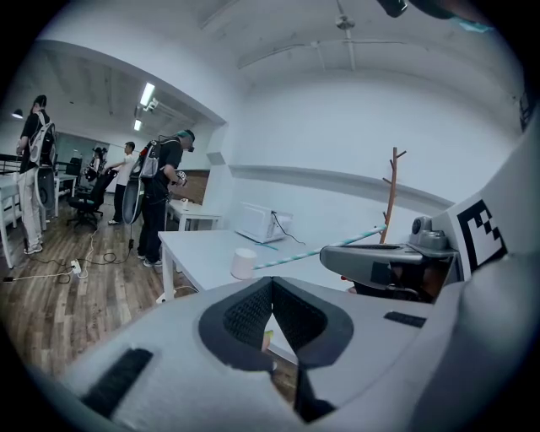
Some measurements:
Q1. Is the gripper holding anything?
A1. No, the gripper doesn't appear to be holding anything.

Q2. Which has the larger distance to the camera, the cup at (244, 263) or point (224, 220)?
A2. point (224, 220)

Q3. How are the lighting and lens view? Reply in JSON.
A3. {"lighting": "indoor, cool-toned", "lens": "fisheye, with dark corners"}

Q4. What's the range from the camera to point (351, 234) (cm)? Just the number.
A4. 107.2

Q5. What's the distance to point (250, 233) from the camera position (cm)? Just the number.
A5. 89.6

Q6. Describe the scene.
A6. A wide-angle view shows a white-walled room with a wood-look floor, white tables and a wooden coat-stand-like pole. Several people stand on the left, some wearing backpacks. Nearby, a white table holds a pale cylindrical container and a white box-like object, and parts of the gripper fill the foreground.

